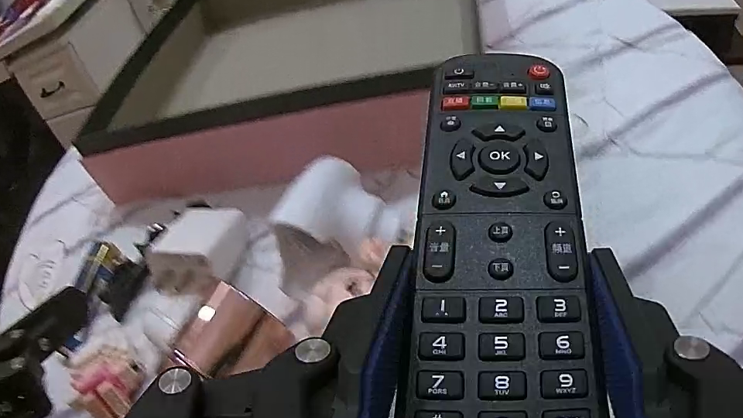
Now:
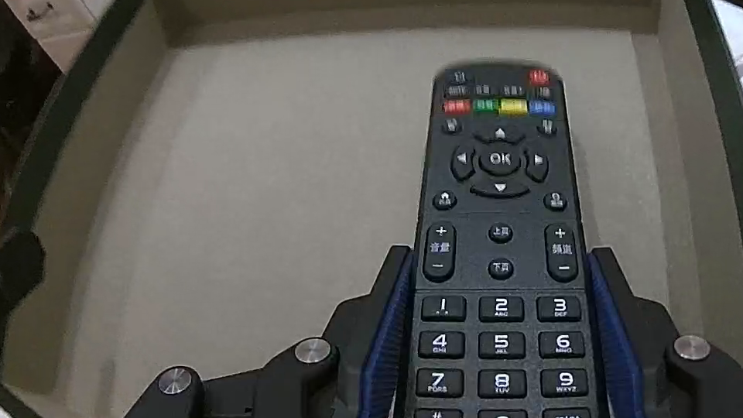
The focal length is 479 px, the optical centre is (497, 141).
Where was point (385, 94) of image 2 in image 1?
[331, 24]
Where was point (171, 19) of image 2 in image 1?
[208, 17]
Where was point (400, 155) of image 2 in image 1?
[338, 40]
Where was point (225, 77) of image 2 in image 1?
[244, 37]
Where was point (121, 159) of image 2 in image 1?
[179, 80]
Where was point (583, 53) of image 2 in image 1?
out of view
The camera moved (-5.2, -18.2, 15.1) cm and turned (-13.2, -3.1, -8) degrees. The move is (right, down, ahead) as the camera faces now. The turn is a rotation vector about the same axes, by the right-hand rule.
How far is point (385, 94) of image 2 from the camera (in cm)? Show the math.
Same point in image 1: (331, 24)
Lens distortion: too large to triangulate
Depth ~ 20.5 cm
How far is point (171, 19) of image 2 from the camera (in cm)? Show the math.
Same point in image 1: (208, 17)
Lens distortion: too large to triangulate
Depth ~ 22.8 cm
